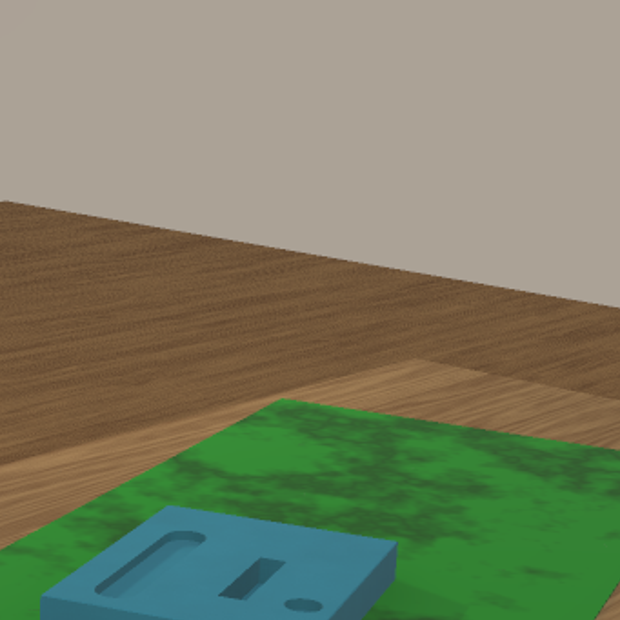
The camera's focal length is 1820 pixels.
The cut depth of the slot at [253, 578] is 12 millimetres.
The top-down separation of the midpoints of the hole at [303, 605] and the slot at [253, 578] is 36 millimetres.
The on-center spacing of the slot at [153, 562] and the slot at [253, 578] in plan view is 44 millimetres.
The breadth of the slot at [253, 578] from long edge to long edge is 12 millimetres.
